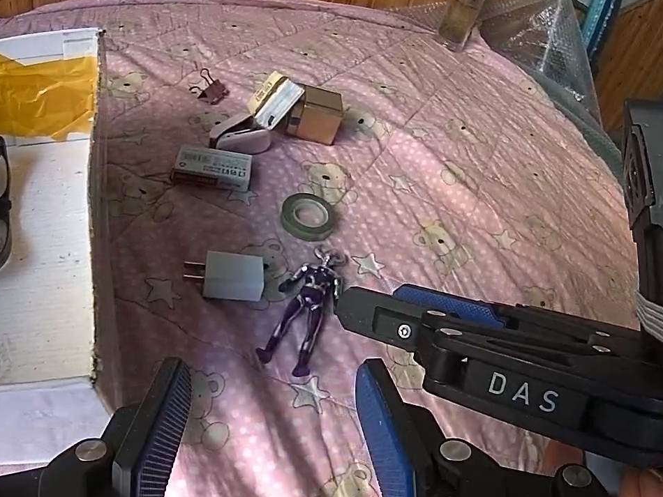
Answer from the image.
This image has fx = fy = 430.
From the camera's view, does the brown cube box near (313,116) sit to the right or to the left of the small printed box near (213,169)?
Right

With the gripper camera view in mind, would the white charger plug near (230,274) be wider than 0.6 inches? Write 1 for yes and 0 for no.
1

To reach the binder clip near (209,89), which is stationary, would the purple figurine near (308,304) move closer to the camera or farther from the camera?
Farther

What is the camera-frame offset (left/right, up/down, forward/back) of the white charger plug near (230,274) relative to the green tape roll near (308,217)? I need it in inches.
Left 2.4 inches, down 1.8 inches and back 3.0 inches

Taking the white charger plug near (230,274) as the starting point, is the brown cube box near (313,116) up or down in the frame?
Up

Against the brown cube box near (313,116), is the binder clip near (209,89) positioned right or left in this shot?
Left

What vertical direction in the picture is the binder clip near (209,89) from the green tape roll near (308,217), up or down?
Up

camera frame: the location of the purple figurine near (308,304) relative to the small printed box near (213,169), as left/right, up/down, forward/back distances? I need it in inches.
Right 3.1 inches, down 4.5 inches and back 2.3 inches

